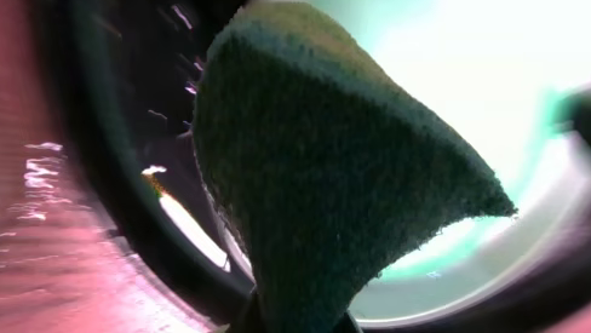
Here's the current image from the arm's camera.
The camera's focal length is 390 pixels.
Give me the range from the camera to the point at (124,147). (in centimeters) 15.6 centimeters
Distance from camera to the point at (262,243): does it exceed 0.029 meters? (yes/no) yes
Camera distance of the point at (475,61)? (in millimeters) 179 millimeters
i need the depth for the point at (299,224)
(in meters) 0.069 meters
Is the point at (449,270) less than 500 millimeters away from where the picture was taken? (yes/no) yes
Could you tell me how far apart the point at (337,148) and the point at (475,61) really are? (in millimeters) 142 millimeters
